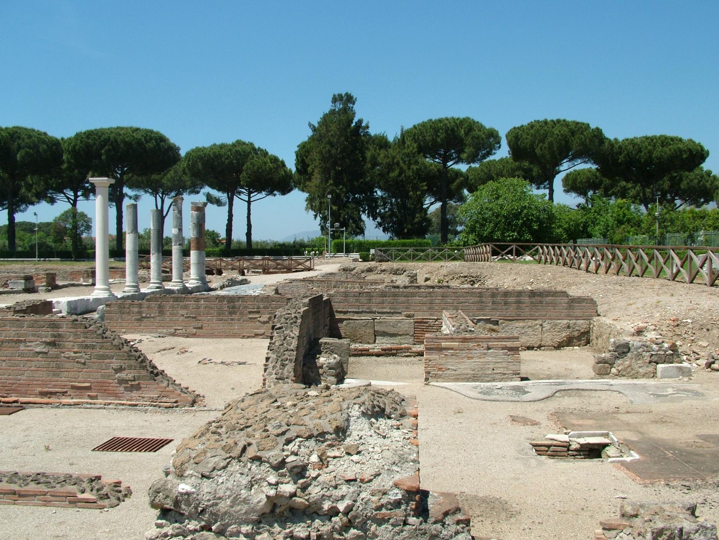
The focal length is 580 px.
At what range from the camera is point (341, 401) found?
164 inches

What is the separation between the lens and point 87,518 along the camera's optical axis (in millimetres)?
4773

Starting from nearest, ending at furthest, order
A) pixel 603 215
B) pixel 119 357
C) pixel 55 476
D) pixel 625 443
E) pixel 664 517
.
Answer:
pixel 664 517
pixel 55 476
pixel 625 443
pixel 119 357
pixel 603 215

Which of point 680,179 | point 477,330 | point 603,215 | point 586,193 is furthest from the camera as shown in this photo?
point 586,193

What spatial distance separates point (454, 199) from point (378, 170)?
937 cm

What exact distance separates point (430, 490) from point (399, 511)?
2002 millimetres

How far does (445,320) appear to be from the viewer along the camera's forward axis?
1345 centimetres

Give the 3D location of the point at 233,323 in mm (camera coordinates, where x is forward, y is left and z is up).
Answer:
(14640, 3180, -1346)

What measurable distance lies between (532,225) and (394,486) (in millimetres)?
32297

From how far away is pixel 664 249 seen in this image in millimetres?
19367

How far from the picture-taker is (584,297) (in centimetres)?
1520

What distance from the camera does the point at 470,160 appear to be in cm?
5040

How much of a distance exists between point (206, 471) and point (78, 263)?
4349 centimetres

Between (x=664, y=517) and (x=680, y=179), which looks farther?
(x=680, y=179)

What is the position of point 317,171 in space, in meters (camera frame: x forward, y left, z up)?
(52.38, 3.74, 8.84)

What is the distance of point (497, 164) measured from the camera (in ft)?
179

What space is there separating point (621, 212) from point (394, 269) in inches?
593

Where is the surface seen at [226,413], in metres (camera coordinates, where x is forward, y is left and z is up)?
(4.42, 1.01, -1.09)

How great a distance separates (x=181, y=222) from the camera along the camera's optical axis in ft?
81.1

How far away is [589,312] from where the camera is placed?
15030mm

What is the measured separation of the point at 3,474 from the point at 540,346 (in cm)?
1241

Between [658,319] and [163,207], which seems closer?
[658,319]

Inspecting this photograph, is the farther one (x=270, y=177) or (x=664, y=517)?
(x=270, y=177)
